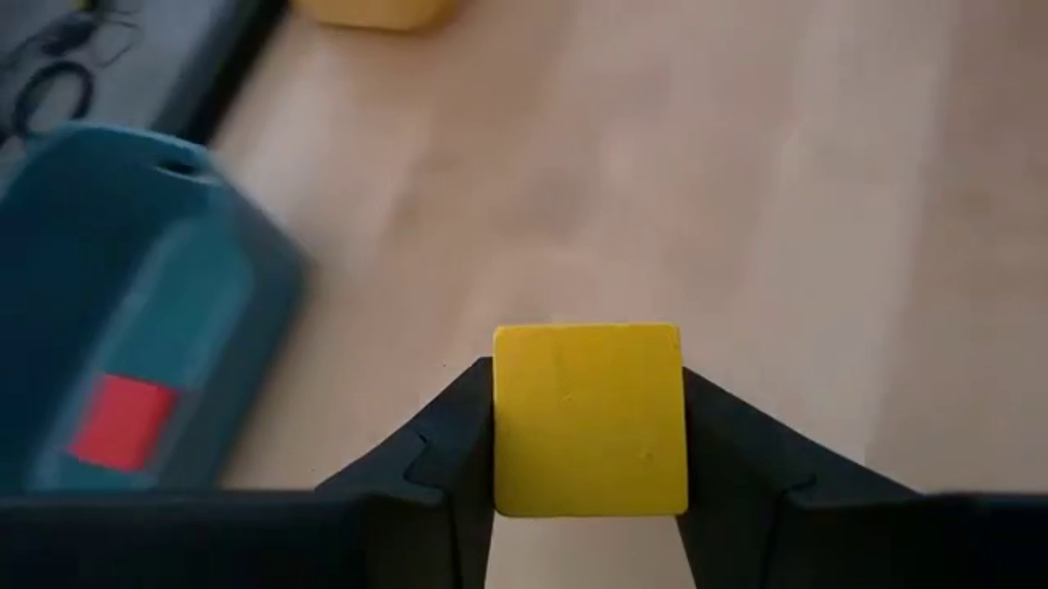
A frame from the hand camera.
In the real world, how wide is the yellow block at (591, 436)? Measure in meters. Around 0.029 meters.
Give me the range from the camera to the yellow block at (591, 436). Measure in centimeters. Around 8.0 centimeters.
